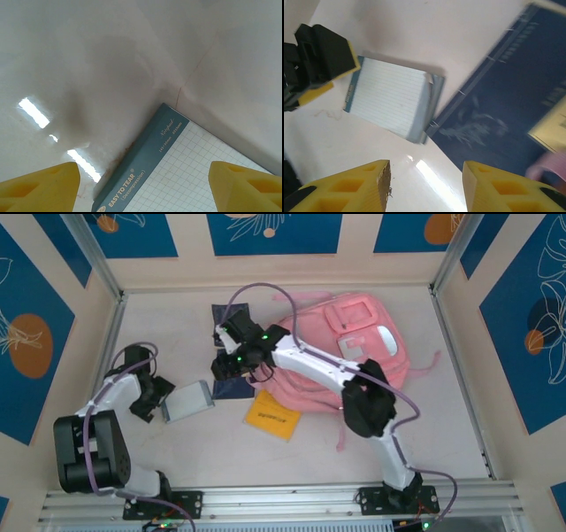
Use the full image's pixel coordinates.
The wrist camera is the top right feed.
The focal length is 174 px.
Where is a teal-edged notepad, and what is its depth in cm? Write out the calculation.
Position in the image: (390, 99)
Endpoints: (383, 127), (402, 66)
Size in pixels = √((402 - 383)² + (127 - 66)²) = 64 px
Real size ≈ 8.9 cm
Distance from the camera = focal length · real size / size in pixels = 174 · 8.9 / 64 = 24.2 cm
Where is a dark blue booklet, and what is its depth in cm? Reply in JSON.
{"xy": [504, 110], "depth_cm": 18.0}
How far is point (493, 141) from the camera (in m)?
0.181
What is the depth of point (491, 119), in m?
0.185
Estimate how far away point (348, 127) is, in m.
0.289
